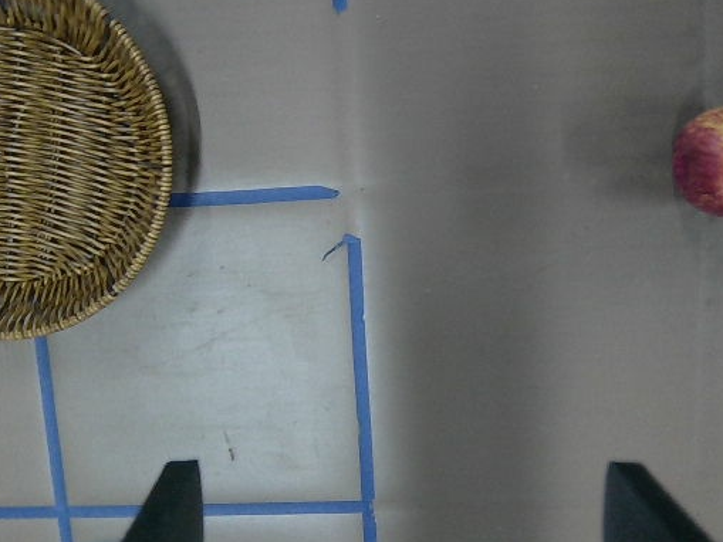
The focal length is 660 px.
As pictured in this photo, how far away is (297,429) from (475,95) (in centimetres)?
26.9

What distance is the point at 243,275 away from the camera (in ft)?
1.53

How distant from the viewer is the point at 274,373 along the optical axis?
47.8cm

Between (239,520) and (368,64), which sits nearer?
(368,64)

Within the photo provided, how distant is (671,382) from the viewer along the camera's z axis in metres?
0.47

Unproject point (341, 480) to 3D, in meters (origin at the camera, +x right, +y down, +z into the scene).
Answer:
(-0.015, 0.156, 0.490)

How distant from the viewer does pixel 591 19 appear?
439mm

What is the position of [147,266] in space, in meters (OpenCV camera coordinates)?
(-0.154, -0.004, 0.468)

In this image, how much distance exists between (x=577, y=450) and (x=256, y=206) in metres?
0.29

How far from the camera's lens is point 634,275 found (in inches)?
18.25

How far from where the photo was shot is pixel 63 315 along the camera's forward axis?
442 mm

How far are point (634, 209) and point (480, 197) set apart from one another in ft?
0.34

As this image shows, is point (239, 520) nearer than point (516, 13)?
No

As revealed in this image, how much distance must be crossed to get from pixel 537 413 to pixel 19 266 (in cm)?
38.8

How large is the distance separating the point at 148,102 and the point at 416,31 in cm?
18.4

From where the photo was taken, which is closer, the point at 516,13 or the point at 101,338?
the point at 516,13

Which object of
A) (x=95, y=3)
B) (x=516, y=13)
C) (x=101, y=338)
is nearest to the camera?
(x=95, y=3)

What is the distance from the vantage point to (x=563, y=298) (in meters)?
0.47

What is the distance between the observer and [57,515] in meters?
0.50

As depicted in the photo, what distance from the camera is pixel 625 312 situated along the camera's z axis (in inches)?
18.40

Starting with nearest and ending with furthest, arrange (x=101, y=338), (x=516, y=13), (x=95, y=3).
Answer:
(x=95, y=3) → (x=516, y=13) → (x=101, y=338)

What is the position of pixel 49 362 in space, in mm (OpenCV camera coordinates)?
(-232, 68, 480)

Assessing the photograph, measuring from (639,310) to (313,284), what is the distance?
230 mm
